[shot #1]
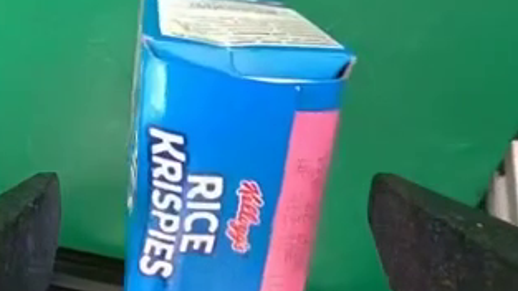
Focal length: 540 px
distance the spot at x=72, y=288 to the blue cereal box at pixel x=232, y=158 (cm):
18.1
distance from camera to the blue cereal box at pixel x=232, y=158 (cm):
10.1
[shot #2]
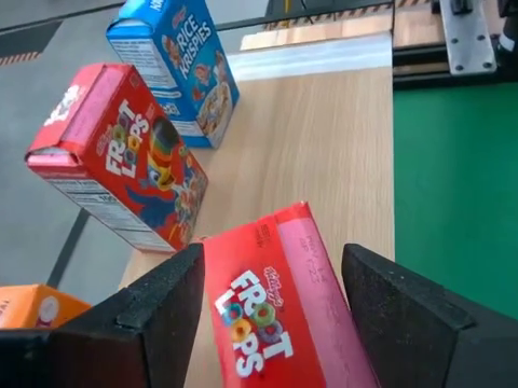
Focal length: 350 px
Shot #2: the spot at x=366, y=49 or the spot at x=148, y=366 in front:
spot at x=148, y=366
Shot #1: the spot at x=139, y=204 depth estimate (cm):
10.3
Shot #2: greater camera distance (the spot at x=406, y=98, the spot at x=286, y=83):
spot at x=406, y=98
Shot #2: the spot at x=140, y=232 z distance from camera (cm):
23.2
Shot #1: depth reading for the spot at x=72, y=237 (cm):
25.2
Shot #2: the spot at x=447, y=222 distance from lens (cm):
37.4
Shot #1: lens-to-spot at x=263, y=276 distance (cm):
11.3
